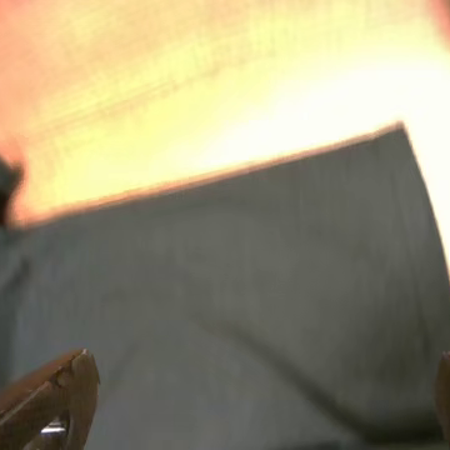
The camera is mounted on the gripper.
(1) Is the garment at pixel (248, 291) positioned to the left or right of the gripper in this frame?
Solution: left
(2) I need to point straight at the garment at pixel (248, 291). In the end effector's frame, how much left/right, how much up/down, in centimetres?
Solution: 1.5 to the left / 11.0 down
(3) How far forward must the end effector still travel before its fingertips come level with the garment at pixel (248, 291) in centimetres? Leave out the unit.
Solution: 19.5
